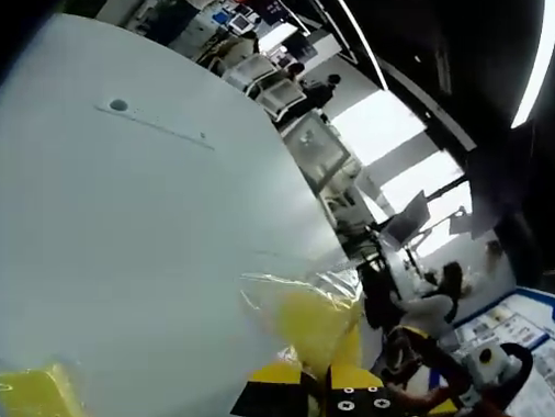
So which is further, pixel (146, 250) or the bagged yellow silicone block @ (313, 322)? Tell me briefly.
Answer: My answer is pixel (146, 250).
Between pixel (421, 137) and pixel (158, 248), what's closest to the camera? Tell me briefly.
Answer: It's pixel (158, 248).
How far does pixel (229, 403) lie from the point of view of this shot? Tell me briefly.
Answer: Somewhere near 17 cm.
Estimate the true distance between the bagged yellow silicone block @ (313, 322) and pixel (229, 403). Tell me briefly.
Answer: Looks like 18 cm.
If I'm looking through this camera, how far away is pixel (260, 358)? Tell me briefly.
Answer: Maybe 24 cm.
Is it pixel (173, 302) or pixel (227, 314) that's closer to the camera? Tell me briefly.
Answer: Pixel (173, 302), I think.
